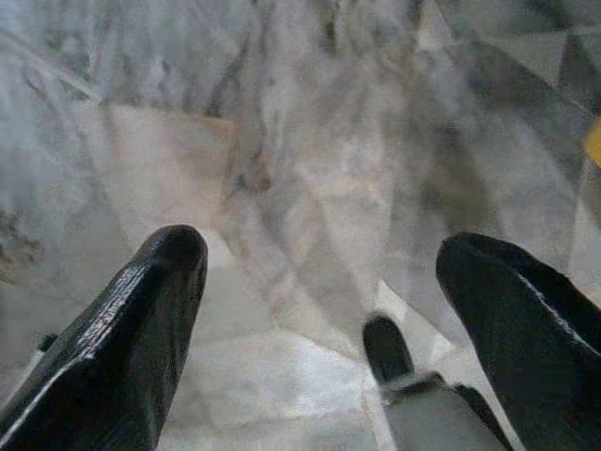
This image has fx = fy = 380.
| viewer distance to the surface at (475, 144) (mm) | 663 |
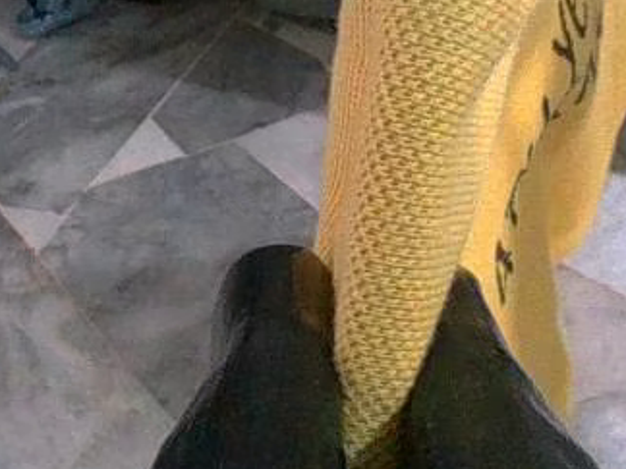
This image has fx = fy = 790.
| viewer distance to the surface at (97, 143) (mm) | 1146 |
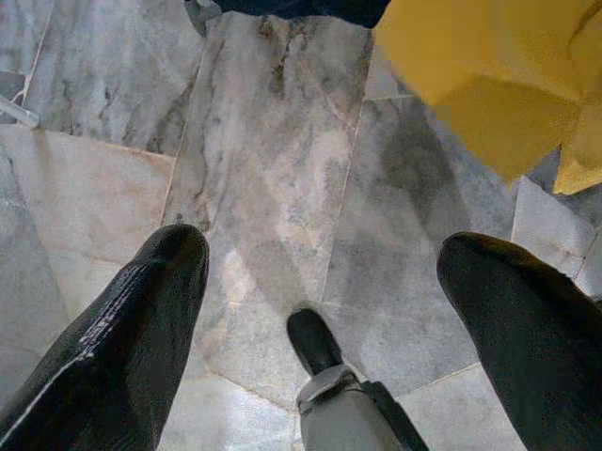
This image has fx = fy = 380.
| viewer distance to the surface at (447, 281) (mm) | 102 |
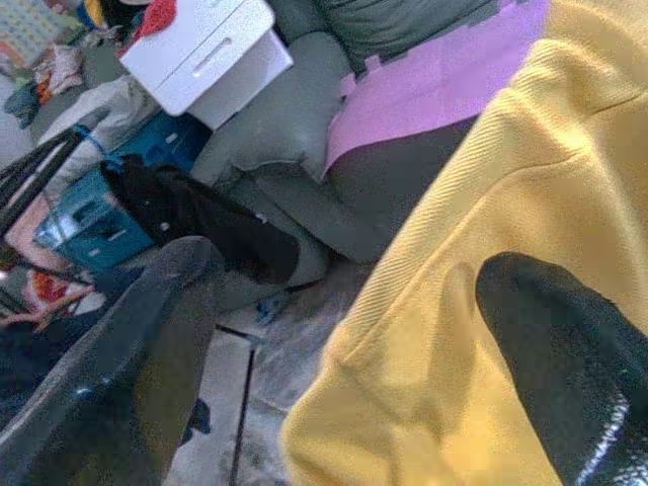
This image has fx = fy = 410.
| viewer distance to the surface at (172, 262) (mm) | 82 |
